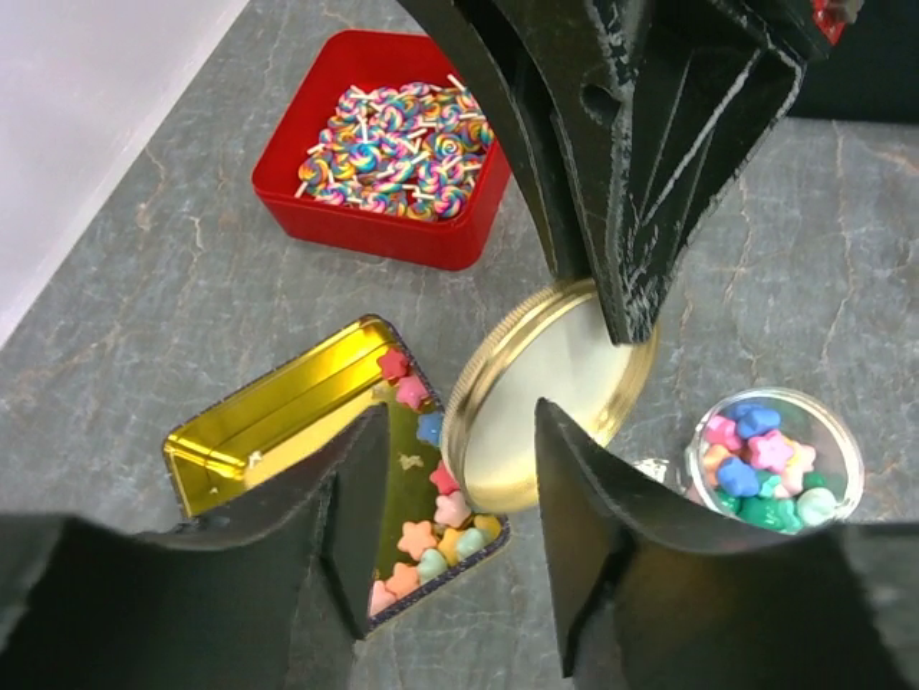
Prompt: In gripper-forward terms, how far away is the lid at (550, 351) from the tips? Measure in millimeters.
Response: 17

Prompt: Test item: indicate whether the lid at (550, 351) is located left or right of the gripper.
Response: right

